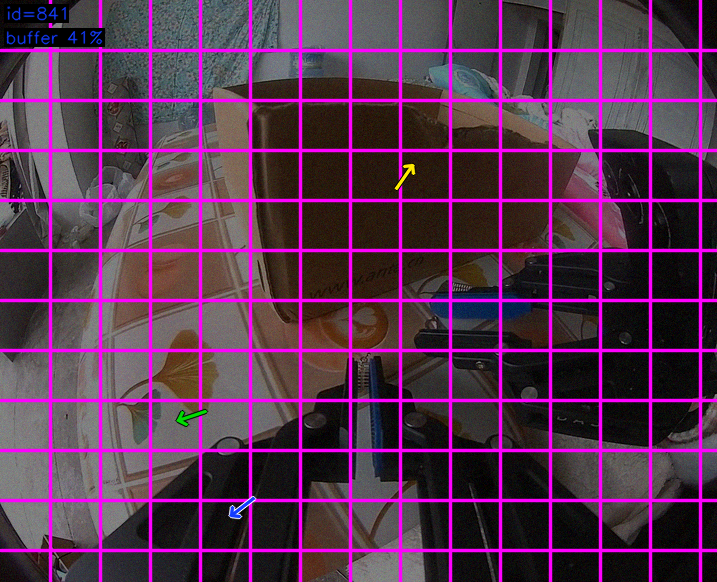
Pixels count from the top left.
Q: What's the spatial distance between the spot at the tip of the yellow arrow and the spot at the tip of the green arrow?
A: Roughly 16.4 centimeters in a straight line.
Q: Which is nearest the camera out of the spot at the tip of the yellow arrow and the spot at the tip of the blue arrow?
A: The nearer one is the spot at the tip of the blue arrow.
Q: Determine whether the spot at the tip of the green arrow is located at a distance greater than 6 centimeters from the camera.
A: Yes.
